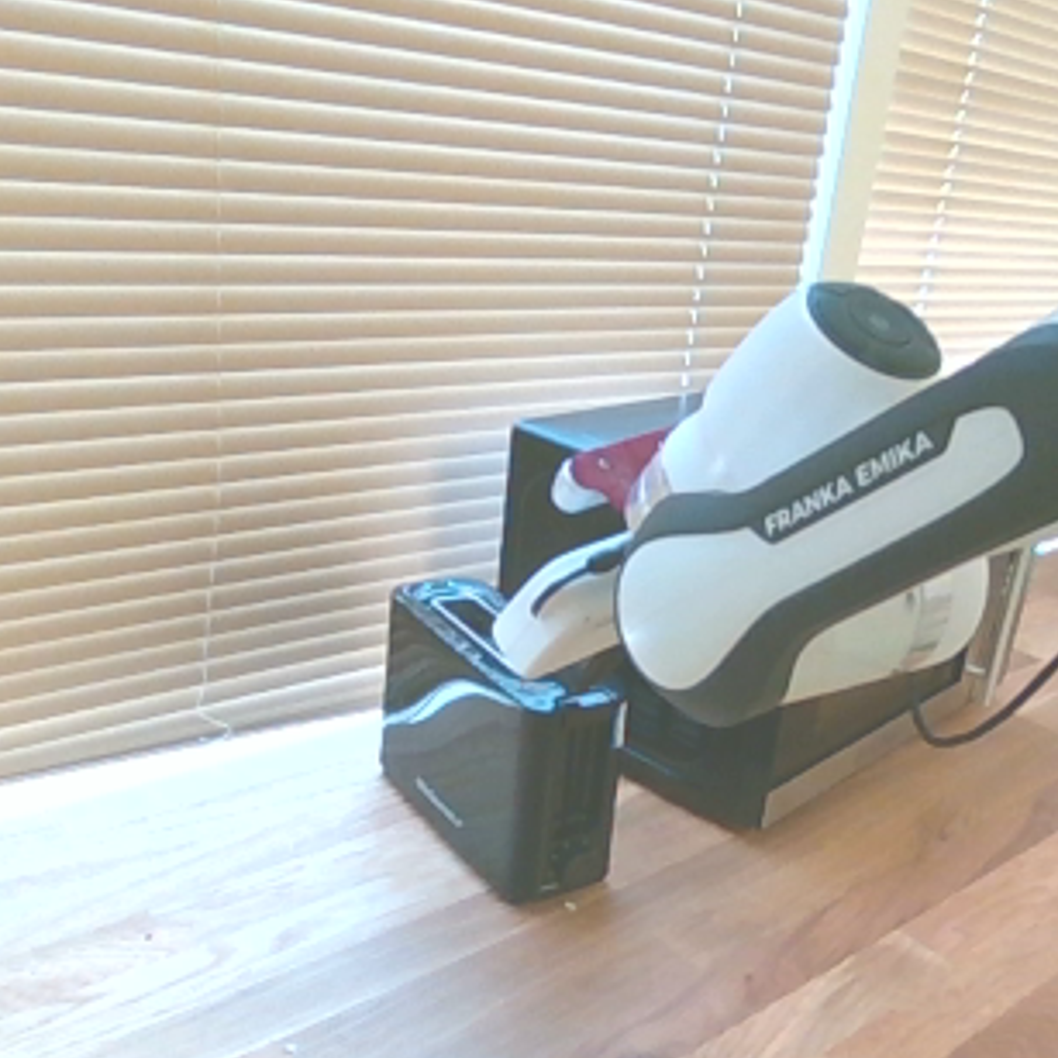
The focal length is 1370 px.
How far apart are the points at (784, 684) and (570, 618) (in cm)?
16.4
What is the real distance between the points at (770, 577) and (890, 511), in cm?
6.1
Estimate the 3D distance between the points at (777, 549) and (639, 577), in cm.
7.3
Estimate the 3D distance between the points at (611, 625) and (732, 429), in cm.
14.7
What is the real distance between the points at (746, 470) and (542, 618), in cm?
13.5
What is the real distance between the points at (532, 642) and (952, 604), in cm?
22.2
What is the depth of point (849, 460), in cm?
49.7
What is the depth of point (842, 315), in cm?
60.1
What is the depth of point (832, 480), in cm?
50.2
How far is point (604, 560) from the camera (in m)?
0.682
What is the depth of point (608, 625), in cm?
73.2
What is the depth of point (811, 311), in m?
0.599
